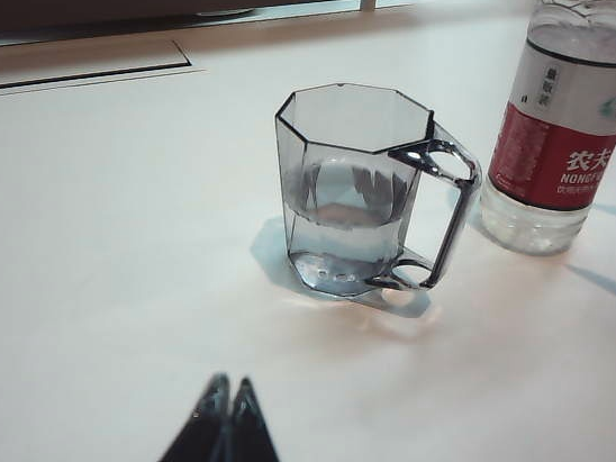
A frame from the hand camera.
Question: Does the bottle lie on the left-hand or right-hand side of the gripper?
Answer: right

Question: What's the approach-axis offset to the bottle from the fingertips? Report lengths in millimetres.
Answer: 202 mm

